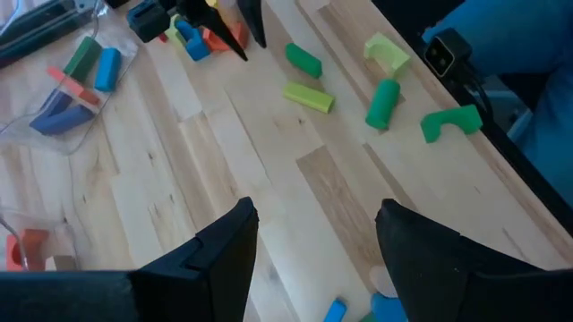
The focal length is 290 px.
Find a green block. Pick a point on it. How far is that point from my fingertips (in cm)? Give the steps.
Where the fingertips would meet: at (316, 214), depth ~ 11.0 cm
Green block: at (307, 63), depth ~ 41.3 cm
Forward = object depth - fingertip depth = 41.3 - 11.0 = 30.3 cm
Right of the fingertips ~ 1.6 cm
Down from the fingertips ~ -16.3 cm
Straight-line distance = sqrt(forward**2 + right**2 + down**2) = sqrt(30.3**2 + 1.6**2 + (-16.3)**2) = 34.4 cm
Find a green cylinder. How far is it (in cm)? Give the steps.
Location: (385, 101)
Edges: (375, 127), (392, 80)
Size in the image = sqrt((392 - 375)**2 + (127 - 80)**2) = 50 px
Real size ~ 6.6 cm
Depth = focal length * real size / size in the image = 290 * 6.6 / 50 = 38.3 cm
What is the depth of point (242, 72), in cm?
45.6
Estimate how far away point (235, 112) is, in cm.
43.7
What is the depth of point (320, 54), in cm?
44.4
